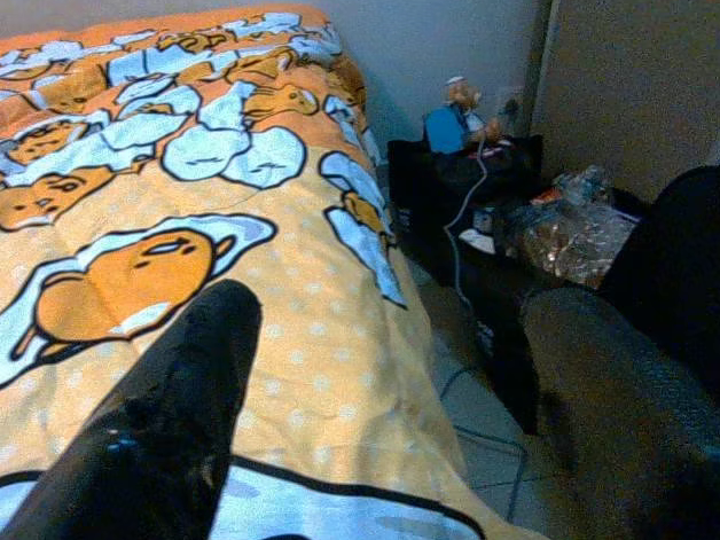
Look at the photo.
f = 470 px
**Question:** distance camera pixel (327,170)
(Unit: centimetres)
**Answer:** 50.7

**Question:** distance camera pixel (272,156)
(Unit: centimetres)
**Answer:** 51.3

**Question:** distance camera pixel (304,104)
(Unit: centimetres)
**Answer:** 63.3

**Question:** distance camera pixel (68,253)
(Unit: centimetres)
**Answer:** 40.0

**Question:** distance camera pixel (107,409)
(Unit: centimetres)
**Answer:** 6.1

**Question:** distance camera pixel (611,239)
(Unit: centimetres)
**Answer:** 83.8

